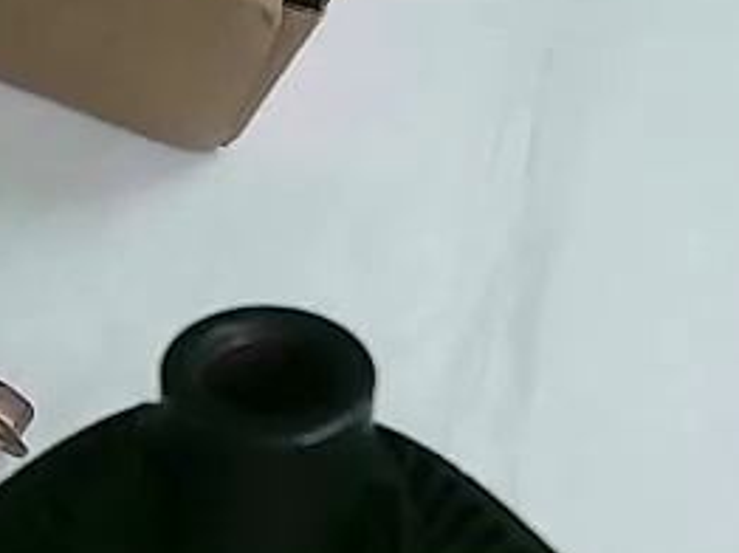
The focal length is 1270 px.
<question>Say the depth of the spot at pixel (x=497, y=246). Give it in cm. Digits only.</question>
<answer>30.0</answer>
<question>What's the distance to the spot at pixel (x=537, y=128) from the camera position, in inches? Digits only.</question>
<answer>12.4</answer>
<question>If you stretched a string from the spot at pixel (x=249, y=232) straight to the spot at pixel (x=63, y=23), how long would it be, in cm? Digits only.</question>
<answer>6.2</answer>
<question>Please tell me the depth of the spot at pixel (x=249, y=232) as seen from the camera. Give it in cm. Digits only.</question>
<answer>28.2</answer>
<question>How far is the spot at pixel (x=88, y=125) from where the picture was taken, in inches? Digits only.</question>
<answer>11.0</answer>
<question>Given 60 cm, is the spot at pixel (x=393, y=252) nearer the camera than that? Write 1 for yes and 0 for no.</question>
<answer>1</answer>
